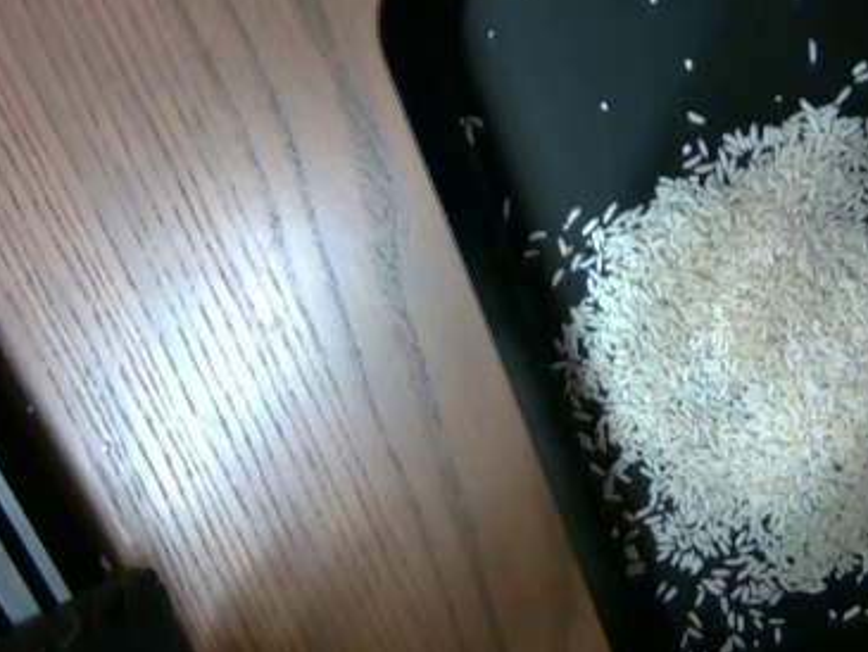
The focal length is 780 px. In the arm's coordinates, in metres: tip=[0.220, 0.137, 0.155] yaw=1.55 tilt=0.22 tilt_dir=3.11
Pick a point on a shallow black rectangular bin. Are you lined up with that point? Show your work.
Shallow black rectangular bin: at (533, 48)
Where the gripper would land: (522, 322)
Offset right in the image ~ 0.002 m
Offset up in the image ~ 0.085 m
Image right, in the arm's axes = (cos(yaw), sin(yaw)) = (cos(1.55), sin(1.55)) = (0.021, 1.000)
Image up, in the arm's axes = (-sin(yaw), cos(yaw)) = (-1.000, 0.021)
Move = offset right * image right + offset up * image up = 0.002 * (0.021, 1.000) + 0.085 * (-1.000, 0.021) = (-0.085, 0.004) m
Goal = tip + move = (0.220, 0.137) + (-0.085, 0.004) = (0.135, 0.141) m
Length of the move = sqrt((-0.085)**2 + 0.004**2) = 0.085 m
Lined up (within 0.02 m)? 0.085 >= 0.02, so no
